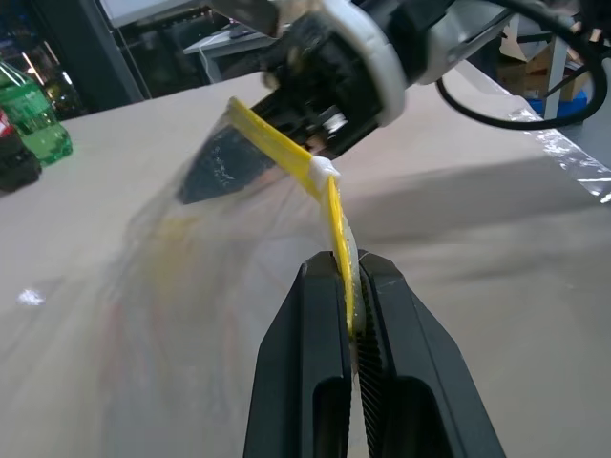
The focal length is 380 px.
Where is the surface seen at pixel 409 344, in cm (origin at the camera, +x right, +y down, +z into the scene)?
(1.8, 1.9, 6.3)

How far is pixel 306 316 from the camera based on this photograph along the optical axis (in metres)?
0.068

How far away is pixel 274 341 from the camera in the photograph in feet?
0.222

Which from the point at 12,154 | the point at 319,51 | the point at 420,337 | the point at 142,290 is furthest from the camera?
the point at 12,154

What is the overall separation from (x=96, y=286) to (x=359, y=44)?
0.750ft

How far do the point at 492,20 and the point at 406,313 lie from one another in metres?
0.172

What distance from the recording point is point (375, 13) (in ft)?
0.540

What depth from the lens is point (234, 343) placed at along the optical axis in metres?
0.185

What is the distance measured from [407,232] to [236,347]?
118 millimetres

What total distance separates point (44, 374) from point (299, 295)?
201 mm

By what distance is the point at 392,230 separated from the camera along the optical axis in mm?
228

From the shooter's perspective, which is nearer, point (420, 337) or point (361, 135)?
point (420, 337)

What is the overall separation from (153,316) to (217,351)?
0.057m

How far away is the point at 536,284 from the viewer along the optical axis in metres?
0.173

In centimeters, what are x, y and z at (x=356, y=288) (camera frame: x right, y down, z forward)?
(1.1, 1.2, 7.8)

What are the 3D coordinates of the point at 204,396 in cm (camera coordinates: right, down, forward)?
(-4.5, 7.3, 16.6)

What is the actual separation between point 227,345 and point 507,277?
0.464 feet

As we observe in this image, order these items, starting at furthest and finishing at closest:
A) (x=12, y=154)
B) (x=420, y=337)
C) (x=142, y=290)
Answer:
(x=12, y=154)
(x=142, y=290)
(x=420, y=337)

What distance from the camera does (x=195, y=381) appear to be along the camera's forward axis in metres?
0.173

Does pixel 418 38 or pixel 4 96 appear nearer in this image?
pixel 418 38

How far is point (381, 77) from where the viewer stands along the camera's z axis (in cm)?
15.8

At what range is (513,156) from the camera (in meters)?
0.262
